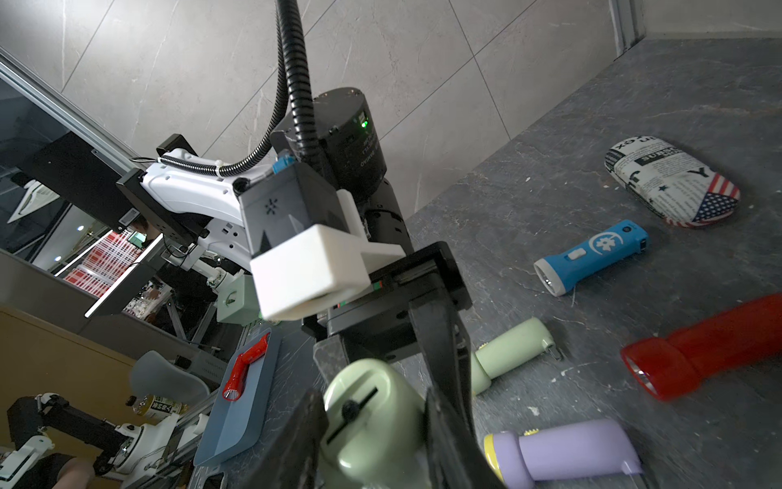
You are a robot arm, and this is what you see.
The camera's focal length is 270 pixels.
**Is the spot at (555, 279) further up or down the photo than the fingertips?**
The spot at (555, 279) is further up in the photo.

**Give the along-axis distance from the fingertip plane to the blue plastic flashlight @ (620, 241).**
Approximately 9.0 in.

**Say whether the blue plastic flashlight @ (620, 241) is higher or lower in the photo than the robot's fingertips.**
The blue plastic flashlight @ (620, 241) is higher in the photo.

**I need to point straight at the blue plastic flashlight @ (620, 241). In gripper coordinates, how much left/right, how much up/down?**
To center the blue plastic flashlight @ (620, 241) on the tool axis, the gripper moves 11.2 in to the right and 2.0 in down.

